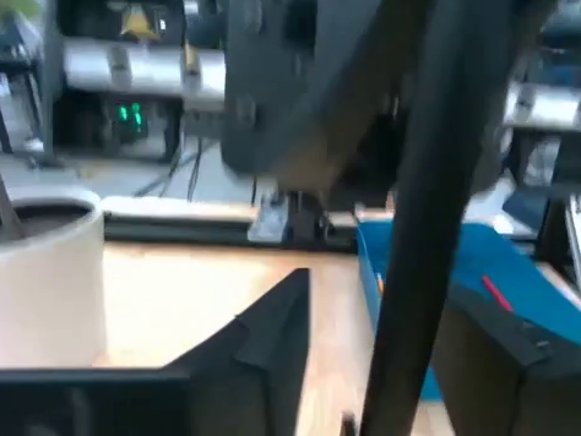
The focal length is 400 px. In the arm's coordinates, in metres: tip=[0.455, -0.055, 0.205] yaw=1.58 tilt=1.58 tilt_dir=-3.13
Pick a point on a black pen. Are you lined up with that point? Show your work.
Black pen: pixel (418, 179)
Where the gripper would land if lowered vertically: below the picture
Offset right in the picture ≈ 0.001 m
Offset up in the picture ≈ -0.045 m, after correcting for the viewing angle (in raw pixels, the point is above the landing spot)
Picture right, in the arm's axes = (cos(yaw), sin(yaw)) = (cos(1.58), sin(1.58)) = (-0.009, 1.000)
Picture up, in the arm's axes = (-sin(yaw), cos(yaw)) = (-1.000, -0.009)
Move = offset right · picture right + offset up · picture up = 0.001 · (-0.009, 1.000) + (-0.045) · (-1.000, -0.009) = (0.045, 0.001) m
Target = tip + move = (0.455, -0.055) + (0.045, 0.001) = (0.500, -0.054) m
Distance to move = √(0.045² + 0.001²) = 0.045 m
Lined up (within 0.02 m)? 0.045 ≥ 0.02, so no
